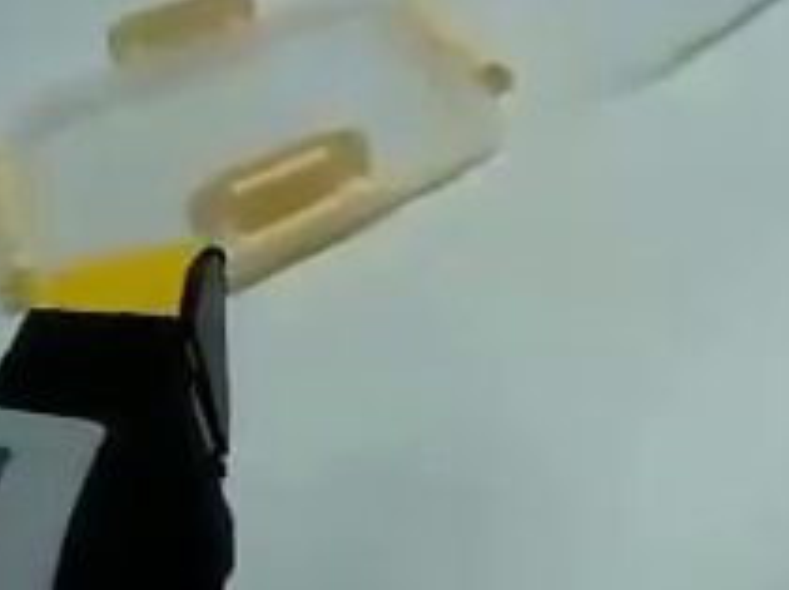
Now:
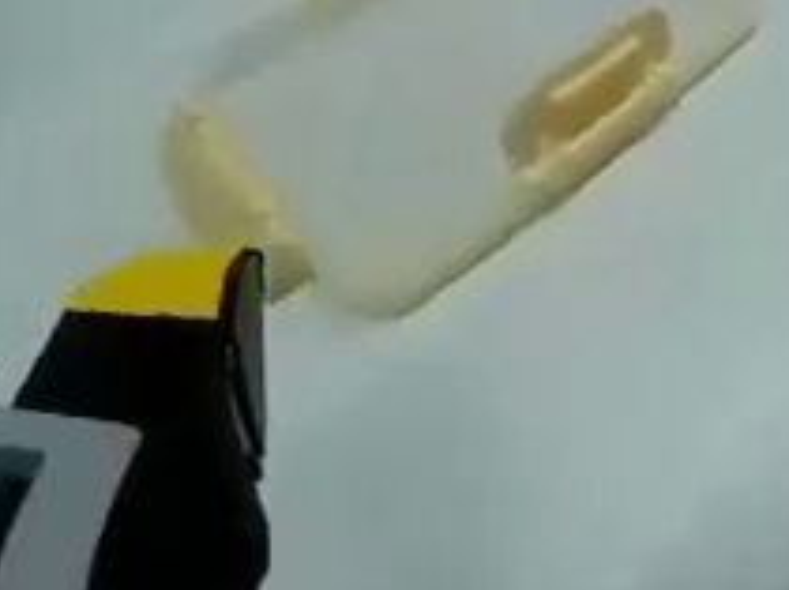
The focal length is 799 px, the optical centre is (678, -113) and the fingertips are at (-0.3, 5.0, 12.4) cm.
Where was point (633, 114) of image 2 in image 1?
[329, 217]
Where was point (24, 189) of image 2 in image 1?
out of view
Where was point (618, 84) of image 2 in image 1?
[303, 189]
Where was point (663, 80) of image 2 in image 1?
[366, 192]
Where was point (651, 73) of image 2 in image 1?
[347, 185]
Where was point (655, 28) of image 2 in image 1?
[349, 145]
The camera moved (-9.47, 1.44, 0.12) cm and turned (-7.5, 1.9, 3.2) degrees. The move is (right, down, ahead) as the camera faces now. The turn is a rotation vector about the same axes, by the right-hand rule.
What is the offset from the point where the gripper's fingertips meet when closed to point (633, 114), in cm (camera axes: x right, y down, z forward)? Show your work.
Same point in image 1: (329, 217)
Lens distortion: too large to triangulate
Estimated depth: about 21.7 cm
Right of the camera: about -1.3 cm
Down from the camera: about 6.4 cm
Offset = (right, down, depth) - fingertips = (-1.3, 6.4, 21.7) - (-0.3, 5.0, 12.4) = (-1.0, 1.4, 9.3) cm
Is that point where the fingertips would close? no
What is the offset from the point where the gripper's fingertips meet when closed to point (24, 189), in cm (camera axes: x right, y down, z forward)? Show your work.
Same point in image 1: out of view, so can't triangulate
Estimated depth: about 16.6 cm
Right of the camera: about -19.7 cm
Down from the camera: about 9.1 cm
Offset = (right, down, depth) - fingertips = (-19.7, 9.1, 16.6) - (-0.3, 5.0, 12.4) = (-19.4, 4.1, 4.2) cm
Is that point where the fingertips would close? no
